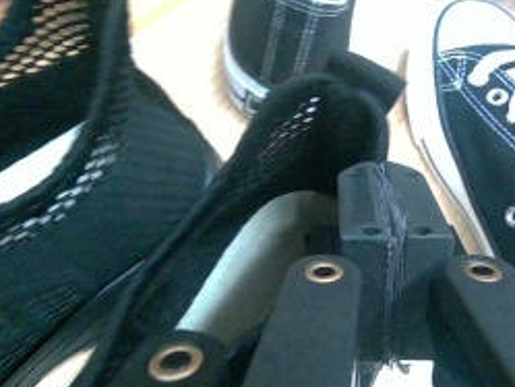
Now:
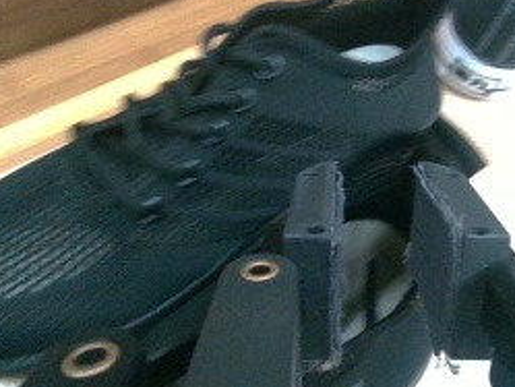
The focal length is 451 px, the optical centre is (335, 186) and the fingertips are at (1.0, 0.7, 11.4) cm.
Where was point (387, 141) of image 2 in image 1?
[101, 276]
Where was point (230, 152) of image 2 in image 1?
out of view
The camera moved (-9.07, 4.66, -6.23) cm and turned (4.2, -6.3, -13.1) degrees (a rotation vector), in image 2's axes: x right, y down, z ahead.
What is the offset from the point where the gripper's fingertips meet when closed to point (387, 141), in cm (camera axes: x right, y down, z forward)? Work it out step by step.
Same point in image 1: (101, 276)
Lens distortion: small
Without the rotation = (101, 276) rotated by (-4.2, 6.3, 13.1) degrees = (141, 257)
Disparity in x = 141 − 387 = -246 px
Pixels from centre = 141 − 335 = -194 px
Depth = (focal length × move right − pixels from centre × move ahead) ÷ disparity = (451 × (-9.07) − (-194) × (-6.23)) ÷ (-246) = (-4090.57 − 1208.62) ÷ (-246) = -5299.19 ÷ (-246) = 21.5 cm
Right of the camera = (x − centre x) × depth ÷ focal length = (387 − 335) × 21.5 ÷ 451 = 2.5 cm
Down from the camera = (y − centre y) × depth ÷ focal length = (141 − 186) × 21.5 ÷ 451 = -2.1 cm
From the fingertips = (right, down, depth) − fingertips = (2.5, -2.1, 21.5) − (1.0, 0.7, 11.4) = (1.5, -2.8, 10.1) cm
Would the fingertips close on that exact spot? no
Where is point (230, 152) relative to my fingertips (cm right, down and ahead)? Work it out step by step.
Same point in image 1: out of view, so can't triangulate
Depth by eye ≈ 17.5 cm
Right of the camera = (x − centre x) × depth ÷ focal length = (230 − 335) × 17.5 ÷ 451 = -4.1 cm
Down from the camera = (y − centre y) × depth ÷ focal length = (152 − 186) × 17.5 ÷ 451 = -1.3 cm
From the fingertips = (right, down, depth) − fingertips = (-4.1, -1.3, 17.5) − (1.0, 0.7, 11.4) = (-5.1, -2.0, 6.1) cm
Would the fingertips close on that exact spot? no
